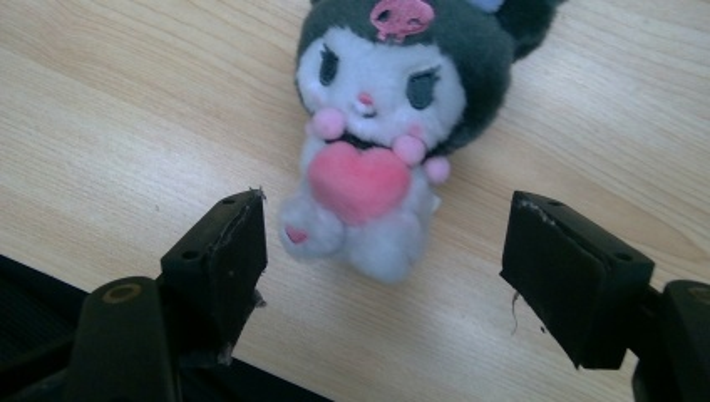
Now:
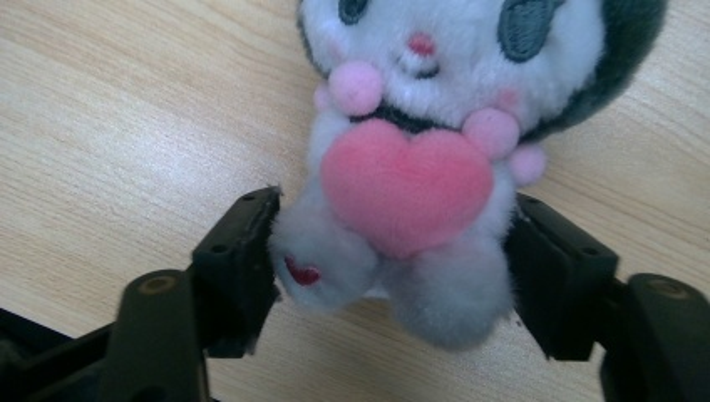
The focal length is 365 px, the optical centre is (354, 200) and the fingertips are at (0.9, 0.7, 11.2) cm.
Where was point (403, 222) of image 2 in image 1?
[354, 201]
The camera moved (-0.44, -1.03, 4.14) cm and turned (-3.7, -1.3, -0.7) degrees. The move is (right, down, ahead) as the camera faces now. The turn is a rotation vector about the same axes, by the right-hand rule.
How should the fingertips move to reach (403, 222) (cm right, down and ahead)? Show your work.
Match in image 1: (354, 201)
Lens distortion: small
Without the rotation = (354, 201) rotated by (3.7, 1.3, 0.7) degrees = (362, 177)
Disparity in y = 177 − 222 = -45 px
Pixels from centre = 177 − 200 = -23 px
Depth = (focal length × move down − pixels from centre × move ahead) / disparity = (365 × (-1.03) − (-23) × 4.14) / (-45) = (-375.95 − (-95.22)) / (-45) = -280.73 / (-45) = 6.2 cm
Right of the camera = (x − centre x) × depth / focal length = (403 − 354) × 6.2 / 365 = 0.8 cm
Down from the camera = (y − centre y) × depth / focal length = (222 − 200) × 6.2 / 365 = 0.4 cm
From the fingertips = (right, down, depth) − fingertips = (0.8, 0.4, 6.2) − (0.9, 0.7, 11.2) = (-0.1, -0.3, -5.0) cm
Between the fingers? no
